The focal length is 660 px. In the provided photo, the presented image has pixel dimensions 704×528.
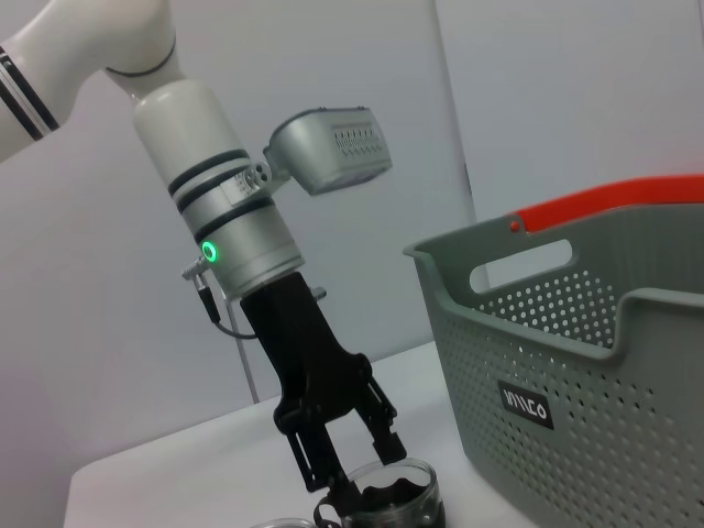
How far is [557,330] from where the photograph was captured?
63.8 cm

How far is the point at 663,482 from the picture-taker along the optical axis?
1.100ft

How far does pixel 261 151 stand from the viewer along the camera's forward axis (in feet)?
2.767

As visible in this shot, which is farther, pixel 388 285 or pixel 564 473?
pixel 388 285

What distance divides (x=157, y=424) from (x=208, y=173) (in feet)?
1.564

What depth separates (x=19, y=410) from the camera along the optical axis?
0.797 metres

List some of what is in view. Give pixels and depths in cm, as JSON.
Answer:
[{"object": "grey-green storage bin", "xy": [572, 364], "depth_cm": 36.9}]

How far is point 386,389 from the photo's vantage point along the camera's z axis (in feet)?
2.603

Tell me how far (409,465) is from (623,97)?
401mm

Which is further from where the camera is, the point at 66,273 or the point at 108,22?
the point at 66,273

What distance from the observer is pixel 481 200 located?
918 mm

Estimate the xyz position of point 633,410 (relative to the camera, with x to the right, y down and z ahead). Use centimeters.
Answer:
(13.8, 7.3, 33.9)

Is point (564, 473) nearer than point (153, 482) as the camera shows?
Yes

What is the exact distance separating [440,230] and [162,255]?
0.373 m

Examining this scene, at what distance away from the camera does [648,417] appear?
0.331m

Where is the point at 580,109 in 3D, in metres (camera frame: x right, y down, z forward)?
(0.231, -0.164, 0.699)

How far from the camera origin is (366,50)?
2.852 feet

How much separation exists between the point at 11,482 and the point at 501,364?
64.8cm
